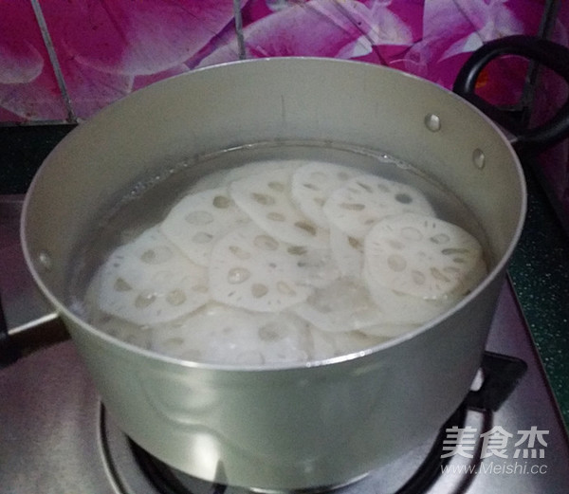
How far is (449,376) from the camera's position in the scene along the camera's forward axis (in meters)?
0.41

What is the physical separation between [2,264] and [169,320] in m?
0.22

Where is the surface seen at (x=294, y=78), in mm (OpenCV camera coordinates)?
(10, -164, 621)

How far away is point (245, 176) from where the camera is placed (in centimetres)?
65

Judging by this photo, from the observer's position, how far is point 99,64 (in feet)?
2.68

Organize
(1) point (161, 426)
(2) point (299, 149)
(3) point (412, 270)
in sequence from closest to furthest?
(1) point (161, 426) → (3) point (412, 270) → (2) point (299, 149)

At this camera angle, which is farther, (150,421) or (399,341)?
(150,421)

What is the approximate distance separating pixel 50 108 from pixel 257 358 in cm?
57

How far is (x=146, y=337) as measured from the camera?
1.65 ft

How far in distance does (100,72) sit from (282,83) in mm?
314

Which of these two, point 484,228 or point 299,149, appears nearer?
point 484,228

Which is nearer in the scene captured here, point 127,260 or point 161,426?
point 161,426

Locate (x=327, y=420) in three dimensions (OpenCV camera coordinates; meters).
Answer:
(0.03, 0.10, 0.38)

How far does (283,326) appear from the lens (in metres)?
0.49

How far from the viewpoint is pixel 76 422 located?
1.88 ft

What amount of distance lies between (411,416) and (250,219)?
0.85ft

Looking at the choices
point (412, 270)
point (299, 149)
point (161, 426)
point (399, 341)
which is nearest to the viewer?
point (399, 341)

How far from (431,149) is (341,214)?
0.11 meters

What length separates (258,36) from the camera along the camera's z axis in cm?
79

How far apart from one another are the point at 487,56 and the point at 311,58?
16 cm

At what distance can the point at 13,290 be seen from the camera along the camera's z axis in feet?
1.61

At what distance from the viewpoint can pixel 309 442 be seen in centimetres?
40

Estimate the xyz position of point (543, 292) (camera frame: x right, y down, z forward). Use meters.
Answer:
(0.29, 0.05, 0.70)
